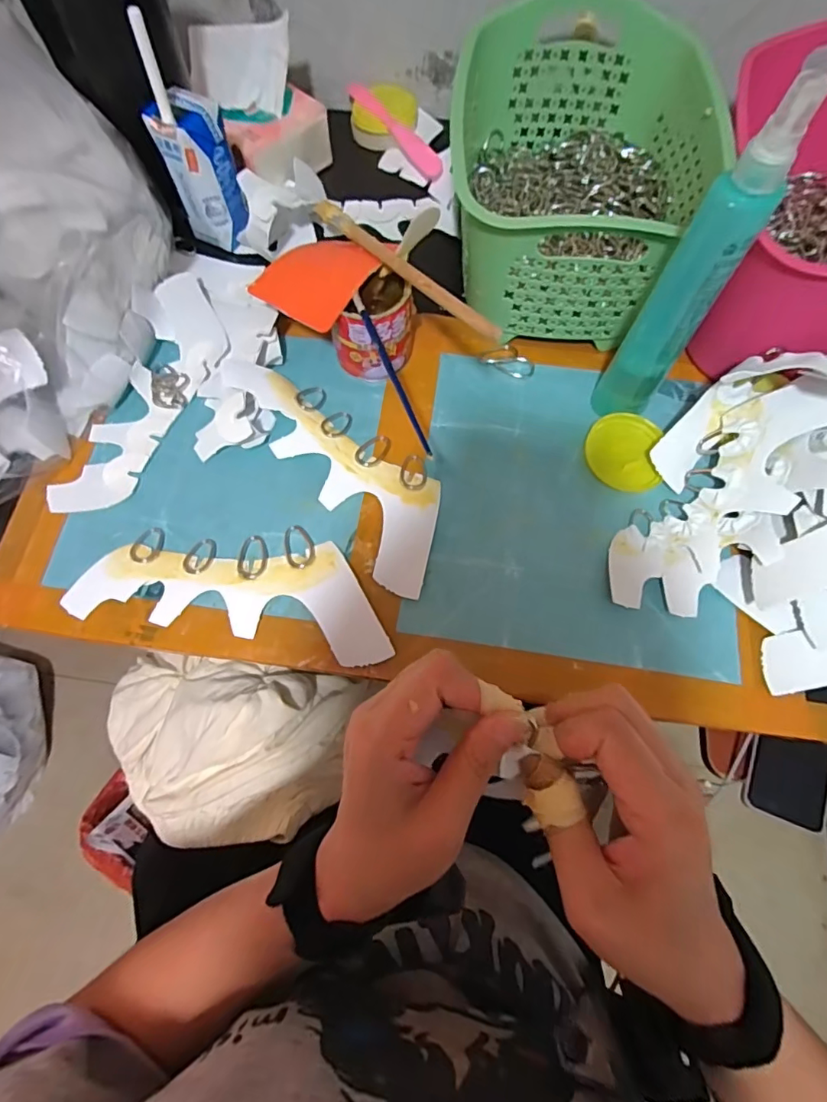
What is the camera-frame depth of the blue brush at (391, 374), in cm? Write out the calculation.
Edge pixels: (354, 295), (431, 456)
Real size parallel to the image plane ≈ 12.1 cm
Size in pixels = sqrt((431 - 354)^2 + (456 - 295)^2) = 178 px
Focal length ≈ 510 px
Depth = focal length * real size / size in pixels = 510 * 12.1 / 178 = 34.7 cm
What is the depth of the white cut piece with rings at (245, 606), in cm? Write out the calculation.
Edge pixels: (64, 593), (395, 654)
Real size parallel to the image plane ≈ 23.9 cm
Size in pixels = sqrt((395 - 64)^2 + (654 - 593)^2) = 337 px
Depth = focal length * real size / size in pixels = 510 * 23.9 / 337 = 36.2 cm
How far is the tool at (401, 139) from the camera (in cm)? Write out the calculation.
Edge pixels: (354, 84), (440, 177)
Real size parallel to the image plane ≈ 13.0 cm
Size in pixels = sqrt((440 - 354)^2 + (177 - 84)^2) = 127 px
Depth = focal length * real size / size in pixels = 510 * 13.0 / 127 = 52.2 cm
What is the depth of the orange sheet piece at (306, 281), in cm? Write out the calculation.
Edge pixels: (347, 241), (288, 317)
Real size parallel to the image plane ≈ 7.3 cm
Size in pixels = sqrt((347 - 288)^2 + (317 - 241)^2) = 96 px
Depth = focal length * real size / size in pixels = 510 * 7.3 / 96 = 38.8 cm
